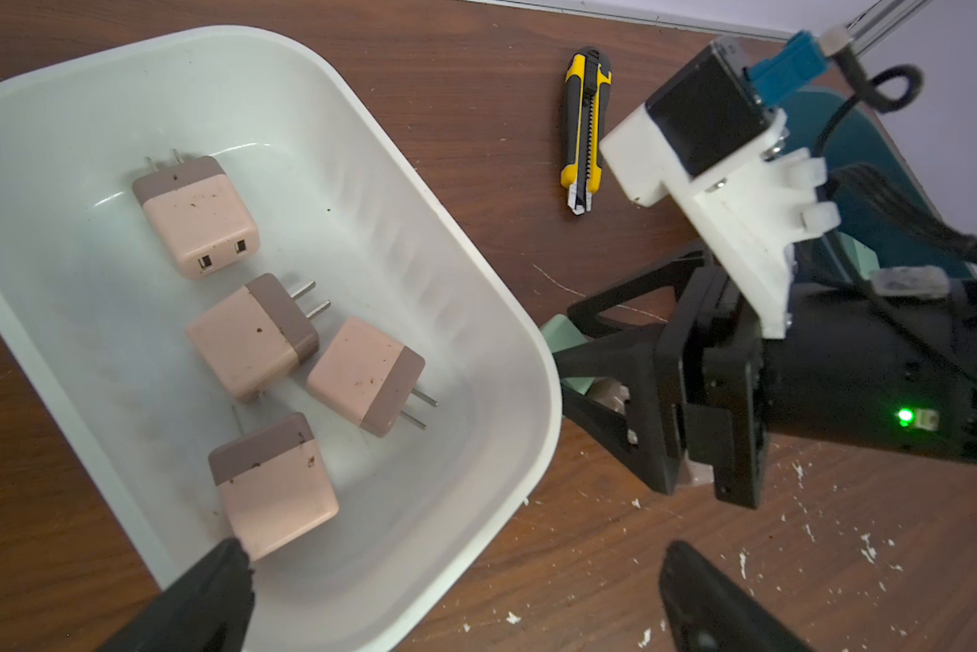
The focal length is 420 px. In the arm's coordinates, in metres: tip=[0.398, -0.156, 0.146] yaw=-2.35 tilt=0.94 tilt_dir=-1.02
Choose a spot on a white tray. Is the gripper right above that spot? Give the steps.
White tray: at (34, 159)
Going straight down, the gripper lands at: (370, 533)
Gap right in the picture: about -0.158 m
Gap up in the picture: about 0.136 m
Picture right, in the arm's axes = (cos(yaw), sin(yaw)) = (cos(-2.35), sin(-2.35)) = (-0.703, -0.711)
Picture up, in the arm's axes = (-sin(yaw), cos(yaw)) = (0.711, -0.703)
Move = gap right * picture right + gap up * picture up = -0.158 * (-0.703, -0.711) + 0.136 * (0.711, -0.703) = (0.208, 0.017) m
Target = tip + move = (0.398, -0.156) + (0.208, 0.017) = (0.606, -0.139) m
Length of the move = sqrt(0.208^2 + 0.017^2) = 0.209 m
Lined up (within 0.02 m)? 0.209 >= 0.02, so no
